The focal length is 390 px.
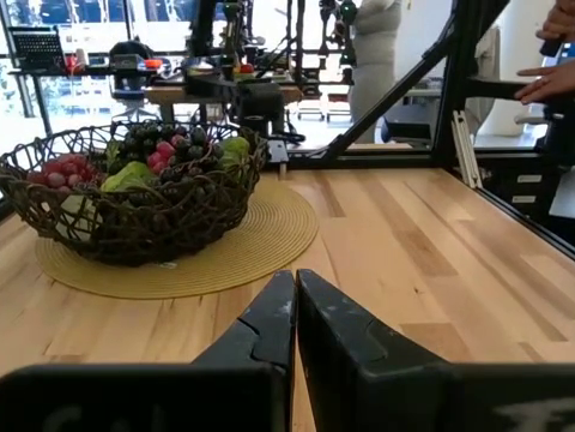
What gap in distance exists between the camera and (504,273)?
0.433m

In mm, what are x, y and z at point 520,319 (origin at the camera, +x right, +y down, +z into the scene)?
(208, 93, 362)

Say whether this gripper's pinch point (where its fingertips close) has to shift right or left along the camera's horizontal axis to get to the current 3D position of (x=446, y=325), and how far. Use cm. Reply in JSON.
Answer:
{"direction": "right", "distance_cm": 13.7}

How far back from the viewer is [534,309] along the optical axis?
377 mm

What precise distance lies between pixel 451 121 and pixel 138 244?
59.8cm

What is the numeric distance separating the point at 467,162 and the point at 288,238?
15.12 inches

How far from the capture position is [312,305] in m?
0.084

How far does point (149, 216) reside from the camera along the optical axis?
0.361 m

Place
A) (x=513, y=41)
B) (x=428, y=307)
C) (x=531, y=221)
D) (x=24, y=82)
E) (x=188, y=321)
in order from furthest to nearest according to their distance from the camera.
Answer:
(x=24, y=82) → (x=513, y=41) → (x=531, y=221) → (x=428, y=307) → (x=188, y=321)

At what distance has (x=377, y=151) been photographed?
0.818 m

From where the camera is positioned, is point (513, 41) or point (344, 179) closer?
point (344, 179)

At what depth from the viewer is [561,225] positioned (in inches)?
47.36

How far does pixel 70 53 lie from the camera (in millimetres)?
3679

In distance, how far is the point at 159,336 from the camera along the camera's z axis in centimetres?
32.5

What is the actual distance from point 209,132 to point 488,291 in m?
0.390

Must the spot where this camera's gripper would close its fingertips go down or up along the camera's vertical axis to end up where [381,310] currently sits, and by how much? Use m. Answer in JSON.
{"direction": "down", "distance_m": 0.068}

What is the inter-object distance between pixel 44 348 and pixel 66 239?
116 millimetres

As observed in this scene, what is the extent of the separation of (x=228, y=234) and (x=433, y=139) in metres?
0.475

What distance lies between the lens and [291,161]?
2.465 feet

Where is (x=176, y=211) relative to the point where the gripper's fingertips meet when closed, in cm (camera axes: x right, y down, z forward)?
(-11.0, -2.4, 26.2)

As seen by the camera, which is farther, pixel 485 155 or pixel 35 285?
pixel 485 155

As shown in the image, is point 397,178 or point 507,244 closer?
point 507,244

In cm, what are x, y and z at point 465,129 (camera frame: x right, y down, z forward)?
(31.2, -15.3, 70.9)

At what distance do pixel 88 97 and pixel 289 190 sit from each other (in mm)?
4280

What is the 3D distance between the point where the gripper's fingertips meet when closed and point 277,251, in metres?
0.352

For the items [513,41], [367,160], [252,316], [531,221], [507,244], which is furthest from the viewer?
[513,41]

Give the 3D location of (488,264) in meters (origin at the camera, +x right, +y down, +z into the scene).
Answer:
(0.222, 0.054, 0.447)
